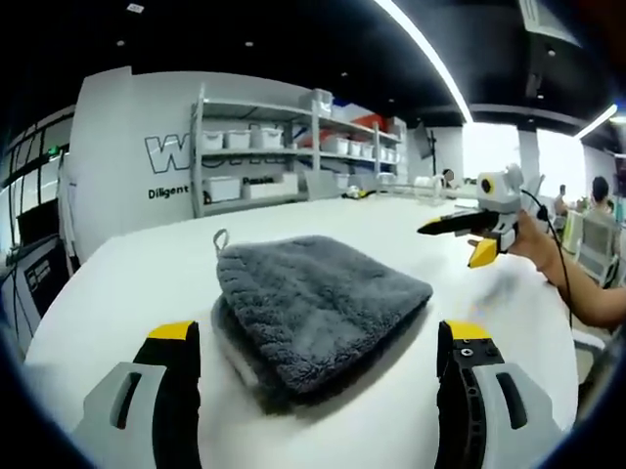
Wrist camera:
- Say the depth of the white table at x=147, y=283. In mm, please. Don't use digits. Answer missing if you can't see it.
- Two hundred fifty-three millimetres
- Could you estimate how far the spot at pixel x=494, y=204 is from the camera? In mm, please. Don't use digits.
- Two hundred twenty-eight millimetres
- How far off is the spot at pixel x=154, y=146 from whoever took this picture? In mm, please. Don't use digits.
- One thousand seven hundred three millimetres
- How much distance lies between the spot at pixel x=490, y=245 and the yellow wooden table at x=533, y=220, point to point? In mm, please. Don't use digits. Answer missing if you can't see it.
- missing
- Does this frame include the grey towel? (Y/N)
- Y
